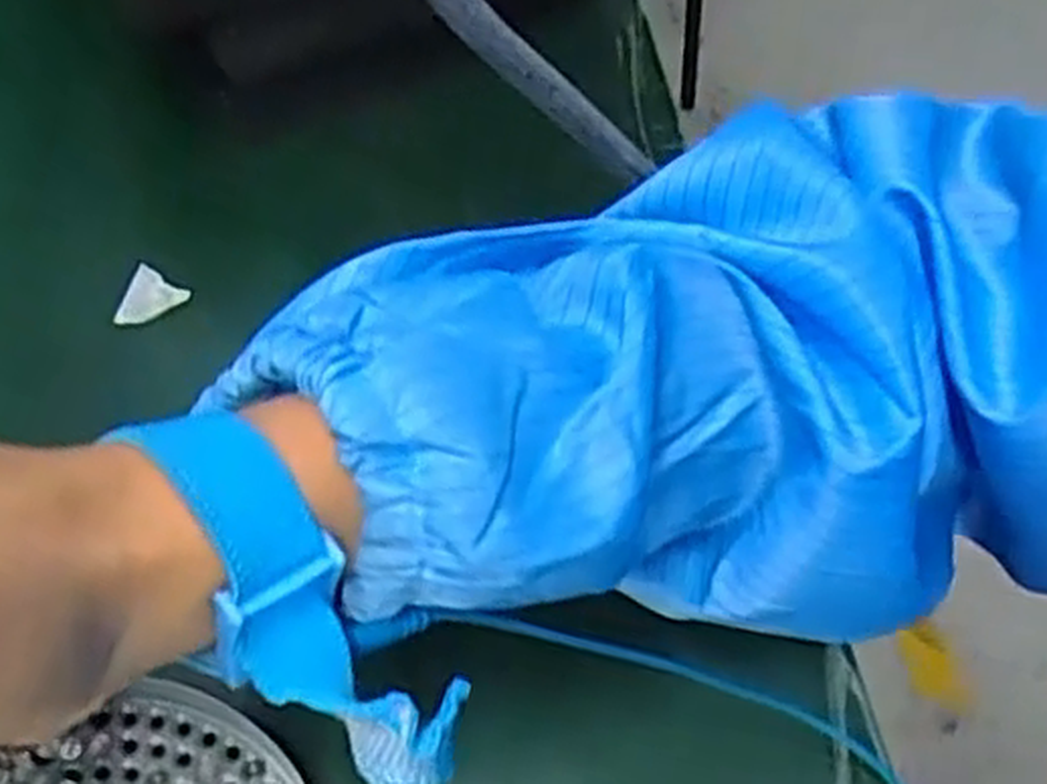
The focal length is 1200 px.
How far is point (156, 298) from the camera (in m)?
0.37
